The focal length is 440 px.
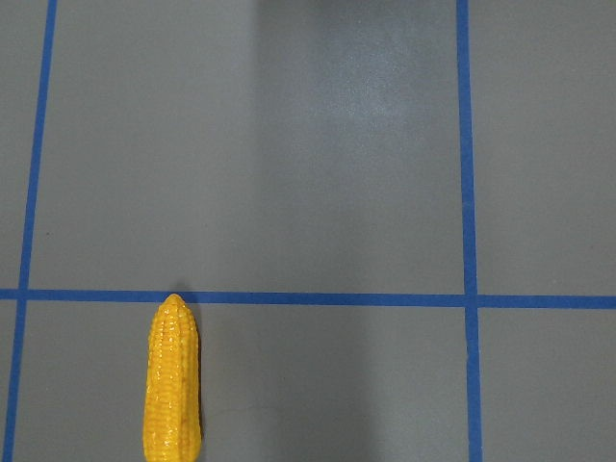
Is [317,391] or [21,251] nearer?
[317,391]

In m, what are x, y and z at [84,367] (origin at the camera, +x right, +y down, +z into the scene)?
(-0.200, 0.123, 0.396)

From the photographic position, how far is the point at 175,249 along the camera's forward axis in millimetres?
398

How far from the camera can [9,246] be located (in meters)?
0.42

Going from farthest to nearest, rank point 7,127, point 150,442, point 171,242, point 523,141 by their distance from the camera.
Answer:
point 7,127 → point 171,242 → point 523,141 → point 150,442

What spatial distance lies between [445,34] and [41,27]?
39.4cm

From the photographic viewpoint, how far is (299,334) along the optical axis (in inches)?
14.70

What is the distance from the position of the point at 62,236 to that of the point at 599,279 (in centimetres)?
46.4

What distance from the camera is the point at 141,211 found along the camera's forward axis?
0.41 meters

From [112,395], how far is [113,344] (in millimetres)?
44

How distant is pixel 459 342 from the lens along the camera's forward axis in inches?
13.99

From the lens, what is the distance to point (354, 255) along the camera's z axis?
37.5 centimetres

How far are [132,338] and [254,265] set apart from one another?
128 millimetres

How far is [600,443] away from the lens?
333mm

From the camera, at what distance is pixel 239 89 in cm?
40.8

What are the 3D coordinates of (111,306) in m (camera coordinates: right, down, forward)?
(-0.178, 0.069, 0.400)

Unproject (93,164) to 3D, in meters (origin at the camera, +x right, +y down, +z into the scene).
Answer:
(-0.203, -0.062, 0.419)

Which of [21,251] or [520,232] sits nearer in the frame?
[520,232]

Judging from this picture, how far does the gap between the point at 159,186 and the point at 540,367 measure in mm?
355

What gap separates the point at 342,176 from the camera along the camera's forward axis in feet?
1.26

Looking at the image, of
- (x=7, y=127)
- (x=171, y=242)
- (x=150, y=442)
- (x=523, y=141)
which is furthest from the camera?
(x=7, y=127)

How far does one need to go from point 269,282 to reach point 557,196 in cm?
24.6
